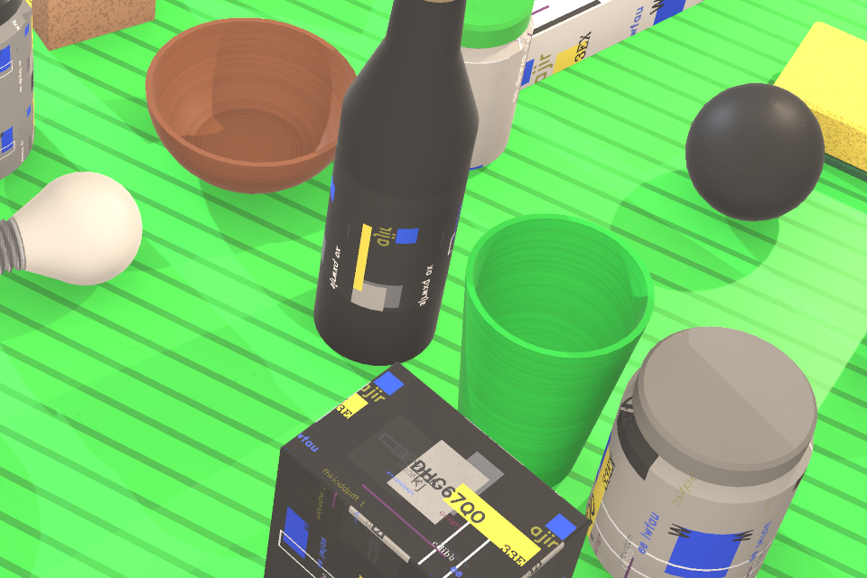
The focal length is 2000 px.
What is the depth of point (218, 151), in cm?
102.5
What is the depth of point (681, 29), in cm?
114.5
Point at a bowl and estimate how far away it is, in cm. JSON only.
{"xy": [248, 102], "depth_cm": 104.8}
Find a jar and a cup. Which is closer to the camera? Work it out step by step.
Jar: at (702, 458), depth ~ 80.7 cm
Cup: at (552, 308), depth ~ 90.7 cm
Compare the depths: 80.7 < 90.7
Closer: jar
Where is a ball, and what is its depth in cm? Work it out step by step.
Position in the image: (755, 152)
Endpoints: (685, 152), (824, 152)
Apparent size = 824 - 685 = 139 px
True size ~ 6.9 cm
Distance = focal length * true size / apparent size = 2000 * 6.9 / 139 = 99.3 cm
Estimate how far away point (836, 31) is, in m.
1.109
